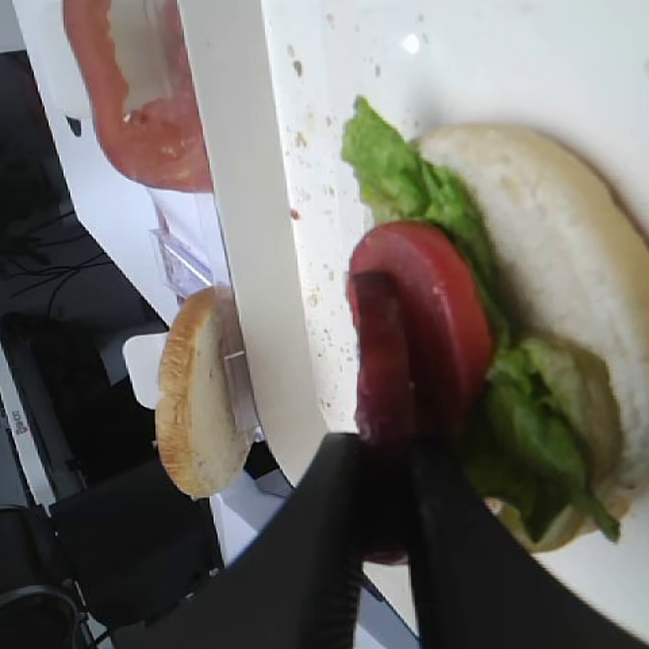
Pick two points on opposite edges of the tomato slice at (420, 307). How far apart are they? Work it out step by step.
Real size ≈ 4.1 cm
Endpoints: (376, 227), (473, 400)
Apparent size = √((473 − 376)² + (400 − 227)²) = 198 px
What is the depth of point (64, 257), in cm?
218.5
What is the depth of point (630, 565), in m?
0.149
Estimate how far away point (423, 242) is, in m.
0.127
